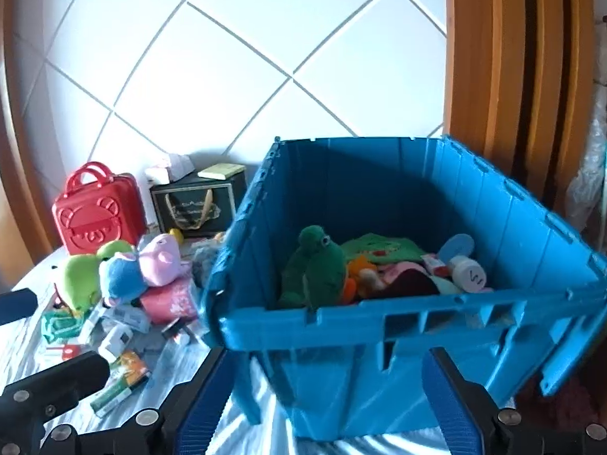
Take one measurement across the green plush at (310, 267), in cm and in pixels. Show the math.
True size ≈ 8.9 cm
Edges: (285, 265), (347, 272)
Apparent size = sqrt((347 - 285)^2 + (272 - 265)^2) = 62 px
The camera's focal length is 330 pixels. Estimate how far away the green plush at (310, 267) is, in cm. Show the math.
Depth = focal length * true size / apparent size = 330 * 8.9 / 62 = 47.4 cm
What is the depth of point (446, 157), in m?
0.665
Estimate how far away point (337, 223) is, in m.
0.807
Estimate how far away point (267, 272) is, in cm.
40.6
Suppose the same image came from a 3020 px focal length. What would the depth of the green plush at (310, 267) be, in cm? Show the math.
Depth = focal length * true size / apparent size = 3020 * 8.9 / 62 = 433.5 cm
